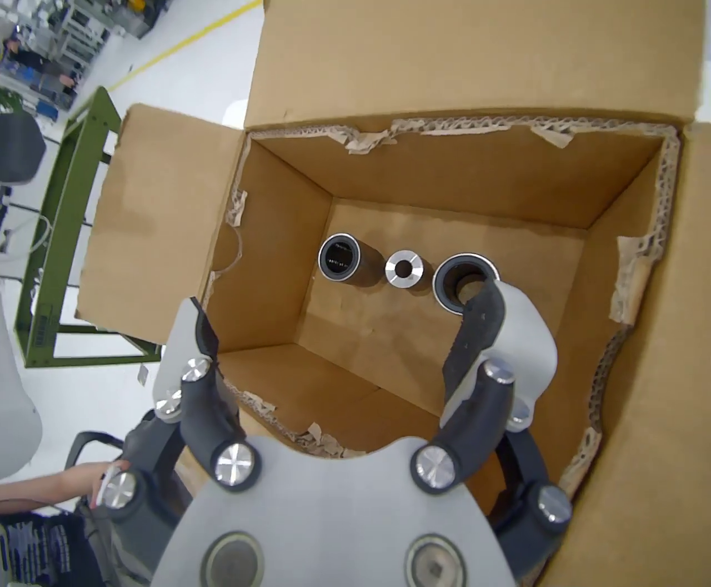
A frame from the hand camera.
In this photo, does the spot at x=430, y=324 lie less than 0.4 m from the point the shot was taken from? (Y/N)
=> Y
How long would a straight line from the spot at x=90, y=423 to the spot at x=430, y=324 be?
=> 3.073 m
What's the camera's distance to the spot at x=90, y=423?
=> 2.077 m
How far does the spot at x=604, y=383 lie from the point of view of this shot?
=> 0.113 m
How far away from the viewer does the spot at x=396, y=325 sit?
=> 0.305 m
